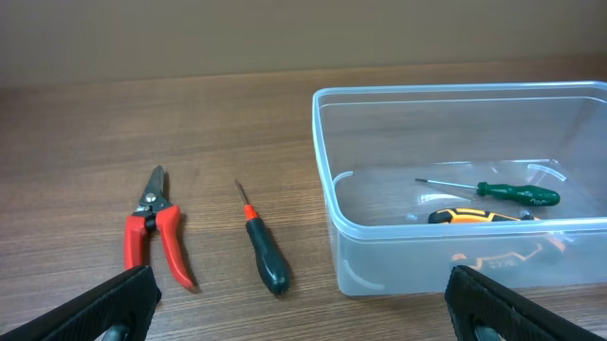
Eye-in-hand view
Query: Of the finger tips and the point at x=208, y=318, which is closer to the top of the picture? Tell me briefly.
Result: The finger tips are nearer the top of the picture than the point at x=208, y=318.
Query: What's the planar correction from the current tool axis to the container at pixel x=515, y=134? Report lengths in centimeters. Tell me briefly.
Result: The gripper should go 24.4 cm right and 4.4 cm down.
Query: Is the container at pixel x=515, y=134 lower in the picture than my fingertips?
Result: No.
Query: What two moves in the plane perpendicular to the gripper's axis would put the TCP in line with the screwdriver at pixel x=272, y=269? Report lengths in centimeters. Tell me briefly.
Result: Move the gripper 2.5 cm left and 10.8 cm down.
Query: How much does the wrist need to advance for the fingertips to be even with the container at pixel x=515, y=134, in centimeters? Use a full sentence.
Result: To be level with the container at pixel x=515, y=134, the gripper must still advance 26.5 cm.
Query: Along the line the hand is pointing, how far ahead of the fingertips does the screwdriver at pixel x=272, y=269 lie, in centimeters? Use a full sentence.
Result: The forward distance from the fingertips along the gripper's pointing direction to the screwdriver at pixel x=272, y=269 is 11.7 cm.
